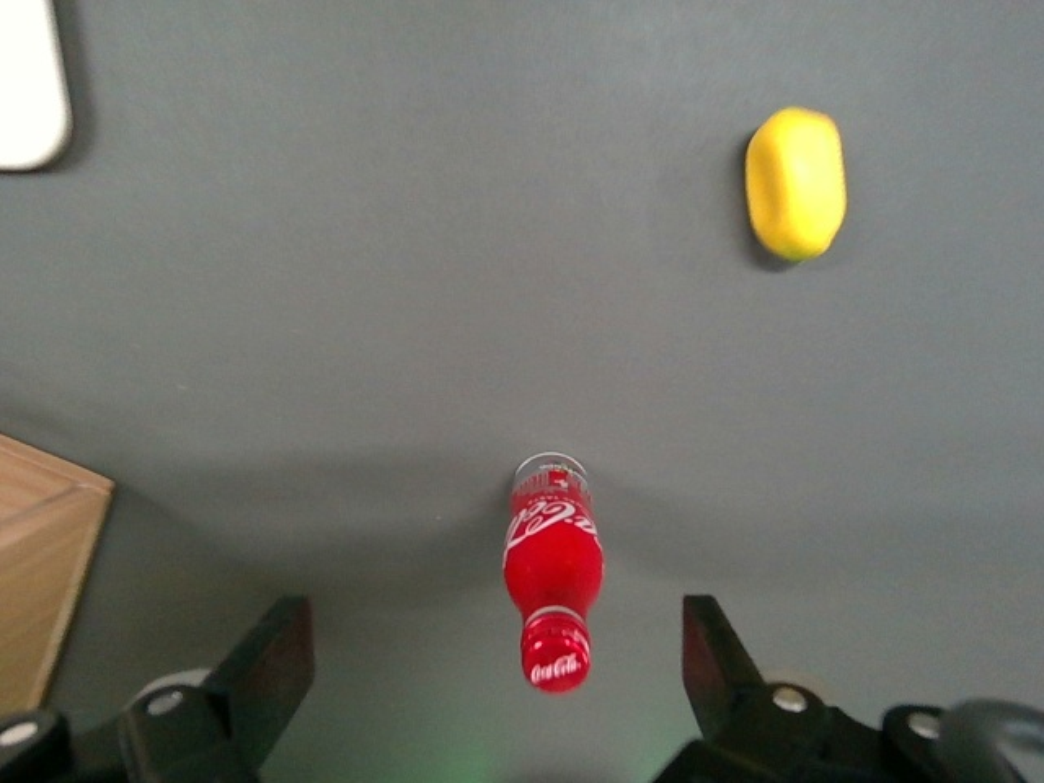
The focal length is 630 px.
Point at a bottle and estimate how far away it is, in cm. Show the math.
Position in the image: (552, 550)
Opposite edges: (504, 573), (602, 573)
Size in pixels = 602 − 504 = 98 px
Physical size ≈ 4.6 cm
Depth = focal length × physical size ÷ size in pixels = 630 × 4.6 ÷ 98 = 29.6 cm
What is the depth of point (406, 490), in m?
0.42
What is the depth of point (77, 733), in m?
0.47
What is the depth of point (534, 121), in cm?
37.4
